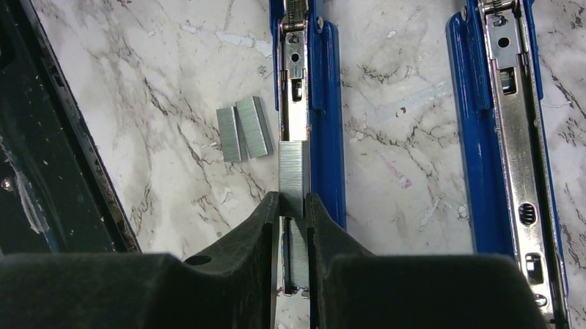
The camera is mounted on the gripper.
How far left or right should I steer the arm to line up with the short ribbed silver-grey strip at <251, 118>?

My estimate is 2.7 centimeters left.

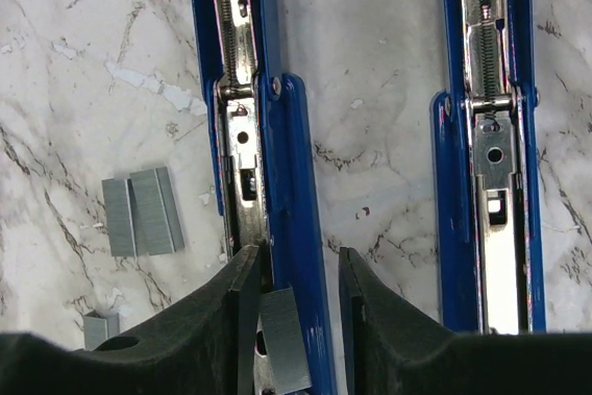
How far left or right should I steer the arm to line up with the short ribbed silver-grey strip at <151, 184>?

My estimate is 6.2 centimeters left.

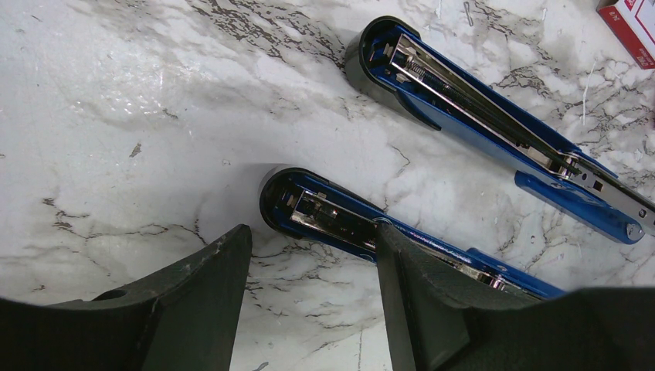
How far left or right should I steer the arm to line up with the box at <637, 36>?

My estimate is 20.3 centimeters right.

